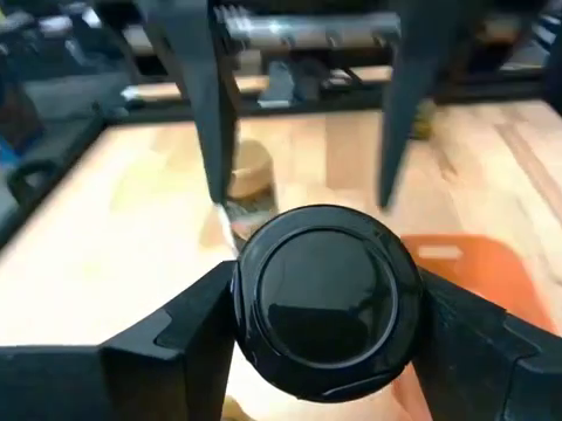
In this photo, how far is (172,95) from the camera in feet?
2.342

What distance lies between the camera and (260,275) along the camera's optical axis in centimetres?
7.8

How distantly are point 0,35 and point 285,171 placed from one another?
83.67 inches

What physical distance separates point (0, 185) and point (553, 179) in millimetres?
2676

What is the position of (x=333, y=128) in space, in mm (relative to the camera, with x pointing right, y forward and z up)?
(79, 582, 126)

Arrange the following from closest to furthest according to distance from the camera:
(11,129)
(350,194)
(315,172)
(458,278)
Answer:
(458,278) → (350,194) → (315,172) → (11,129)

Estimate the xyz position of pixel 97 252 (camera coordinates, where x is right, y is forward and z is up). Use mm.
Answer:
(-209, 426, -47)

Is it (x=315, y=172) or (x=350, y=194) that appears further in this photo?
(x=315, y=172)

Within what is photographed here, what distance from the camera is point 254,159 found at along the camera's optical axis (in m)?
0.342

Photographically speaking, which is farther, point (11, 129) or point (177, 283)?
point (11, 129)

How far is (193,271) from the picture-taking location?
38.7 centimetres

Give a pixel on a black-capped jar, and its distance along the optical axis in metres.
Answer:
[327, 296], 0.076 metres

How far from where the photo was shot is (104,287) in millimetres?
384

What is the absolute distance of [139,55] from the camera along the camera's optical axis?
178 mm

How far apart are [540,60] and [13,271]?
77.7 cm

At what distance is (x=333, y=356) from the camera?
0.241 feet

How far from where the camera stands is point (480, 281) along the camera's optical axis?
0.318 metres
